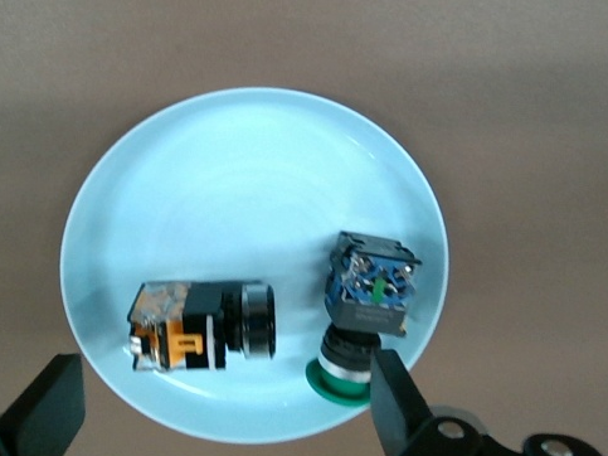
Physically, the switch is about 6.6 centimeters in length.
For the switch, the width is 4.1 centimeters.
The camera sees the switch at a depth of 21.9 centimeters.
